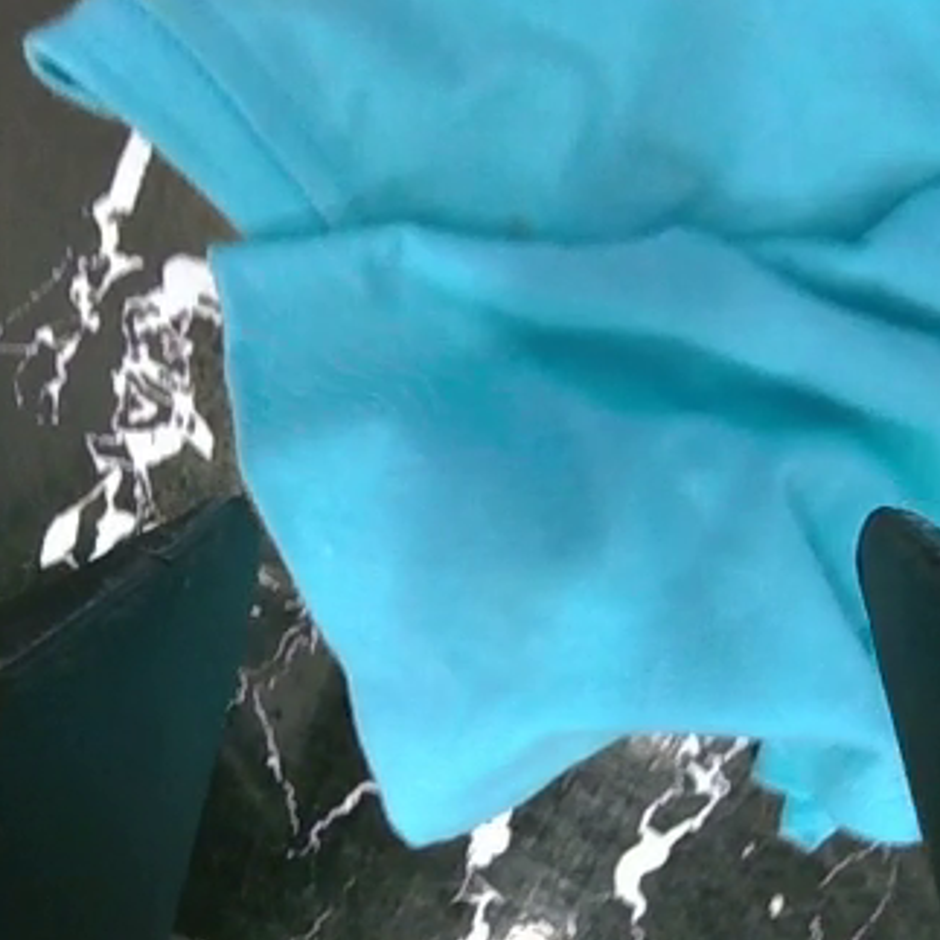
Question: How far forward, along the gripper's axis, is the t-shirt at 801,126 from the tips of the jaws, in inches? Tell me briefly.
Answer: Looks like 3.3 in.

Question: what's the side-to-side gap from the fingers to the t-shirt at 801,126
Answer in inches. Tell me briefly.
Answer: Something like 1.6 in to the right.

